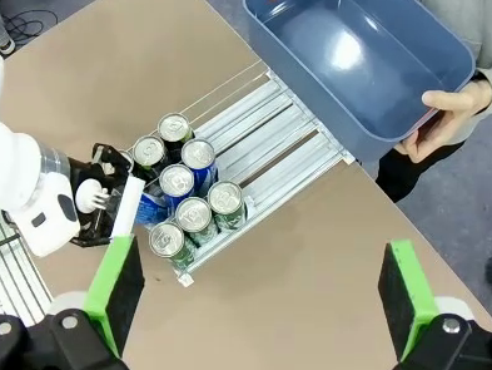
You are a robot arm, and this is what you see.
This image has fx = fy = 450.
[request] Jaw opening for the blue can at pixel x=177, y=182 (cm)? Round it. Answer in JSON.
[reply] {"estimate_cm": 5}
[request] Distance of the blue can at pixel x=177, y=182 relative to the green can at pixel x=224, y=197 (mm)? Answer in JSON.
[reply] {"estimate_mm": 75}
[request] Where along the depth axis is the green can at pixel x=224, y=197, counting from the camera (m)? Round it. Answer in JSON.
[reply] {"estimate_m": 0.65}
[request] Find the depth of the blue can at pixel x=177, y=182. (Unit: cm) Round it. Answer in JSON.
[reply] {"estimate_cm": 66}
